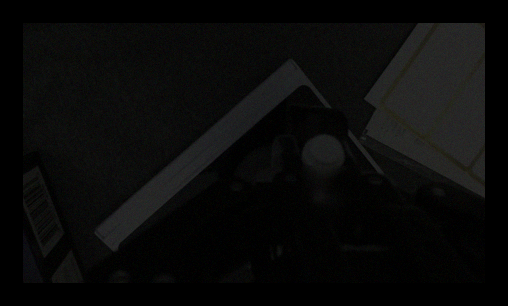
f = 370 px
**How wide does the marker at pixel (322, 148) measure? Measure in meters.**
0.016

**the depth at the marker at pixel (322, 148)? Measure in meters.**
0.143

